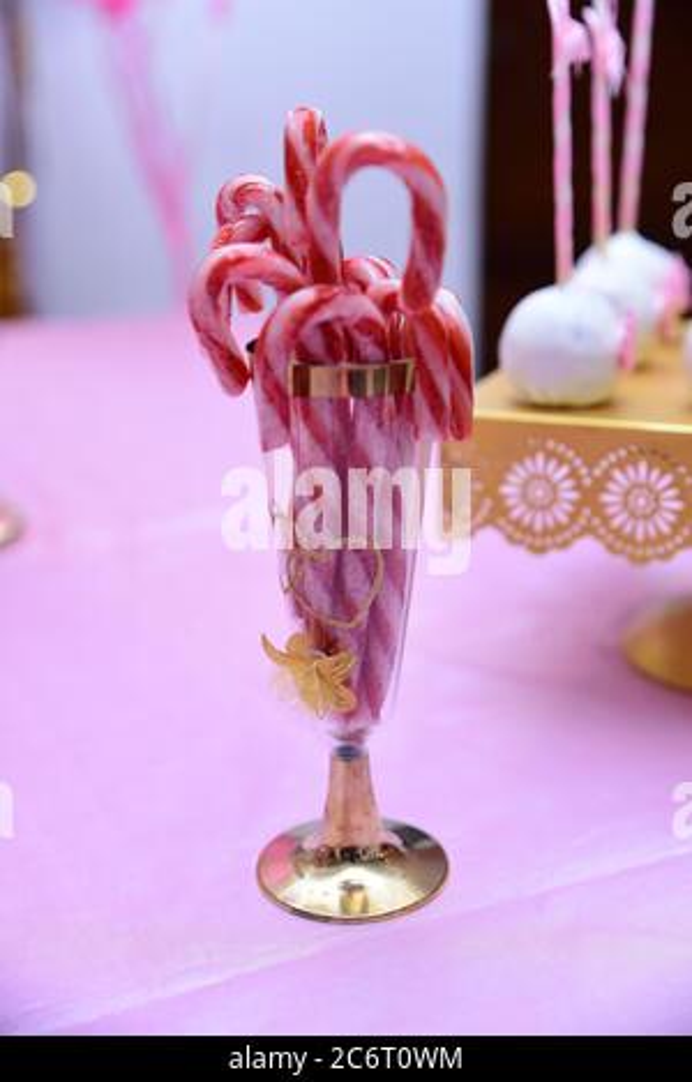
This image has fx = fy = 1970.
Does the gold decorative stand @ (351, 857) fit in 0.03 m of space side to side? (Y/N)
N

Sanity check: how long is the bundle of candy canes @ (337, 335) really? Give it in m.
0.171 m

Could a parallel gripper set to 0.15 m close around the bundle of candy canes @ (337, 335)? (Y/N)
Y

